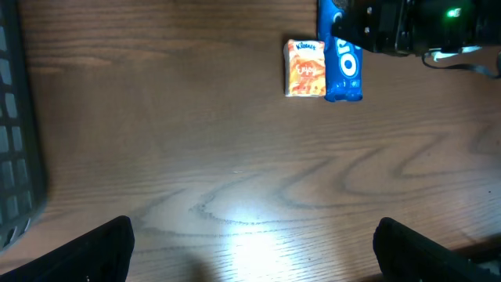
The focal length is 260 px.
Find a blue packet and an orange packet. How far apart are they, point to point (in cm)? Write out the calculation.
Blue packet: pixel (343, 53), depth ≈ 34.1 cm
Orange packet: pixel (303, 52), depth ≈ 33.7 cm
Offset in the image plane ≈ 5.5 cm
Depth offset = 34.1 - 33.7 = 0.4 cm
Straight-line distance = sqrt(offset in the image plane^2 + depth offset^2) = sqrt(5.5^2 + 0.4^2) = 5.5 cm
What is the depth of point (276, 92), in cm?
36.6
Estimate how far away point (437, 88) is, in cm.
40.7
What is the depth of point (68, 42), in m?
0.321
